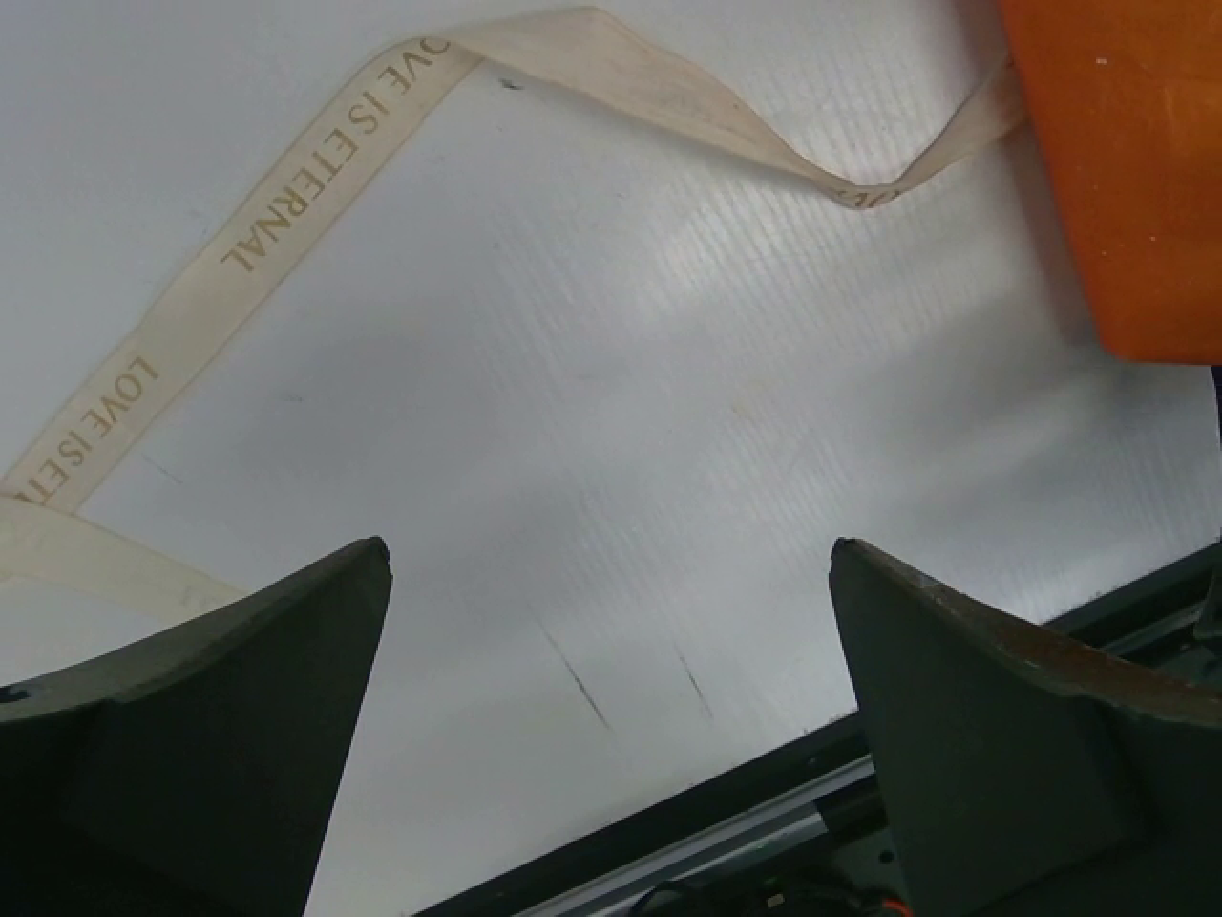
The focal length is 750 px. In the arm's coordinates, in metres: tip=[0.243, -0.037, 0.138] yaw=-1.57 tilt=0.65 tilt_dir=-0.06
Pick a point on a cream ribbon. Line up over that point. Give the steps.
Cream ribbon: at (583, 52)
Spot straight below the gripper: (600, 435)
Gap right in the image ≈ -0.004 m
Gap up in the image ≈ 0.127 m
Image right, in the arm's axes = (cos(yaw), sin(yaw)) = (cos(-1.57), sin(-1.57)) = (0.001, -1.000)
Image up, in the arm's axes = (-sin(yaw), cos(yaw)) = (1.000, 0.001)
Move = gap right · image right + gap up · image up = -0.004 · (0.001, -1.000) + 0.127 · (1.000, 0.001) = (0.127, 0.004) m
Goal = tip + move = (0.243, -0.037) + (0.127, 0.004) = (0.370, -0.033) m
Length of the move = √(0.127² + 0.004²) = 0.127 m
Lined up already (within 0.02 m)? 0.127 ≥ 0.02, so no
